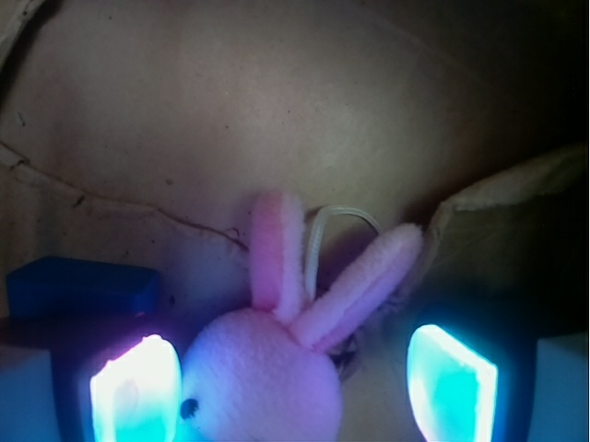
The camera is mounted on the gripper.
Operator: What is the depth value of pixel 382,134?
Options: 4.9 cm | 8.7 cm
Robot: 8.7 cm
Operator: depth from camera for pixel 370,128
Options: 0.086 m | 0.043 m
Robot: 0.086 m
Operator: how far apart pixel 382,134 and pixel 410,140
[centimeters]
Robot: 0.9 cm
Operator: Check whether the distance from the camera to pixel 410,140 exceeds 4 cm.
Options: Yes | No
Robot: Yes
